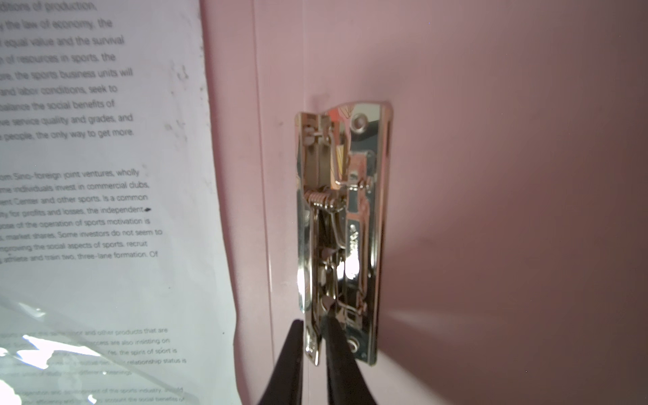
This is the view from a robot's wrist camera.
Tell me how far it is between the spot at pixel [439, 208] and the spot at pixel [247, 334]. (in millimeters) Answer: Just about 115 mm.
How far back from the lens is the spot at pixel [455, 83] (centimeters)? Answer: Somewhere near 6.5 cm.
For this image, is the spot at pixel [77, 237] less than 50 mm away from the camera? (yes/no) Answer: No
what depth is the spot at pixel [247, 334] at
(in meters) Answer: Looks like 0.126 m.
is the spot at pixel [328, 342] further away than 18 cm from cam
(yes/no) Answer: No
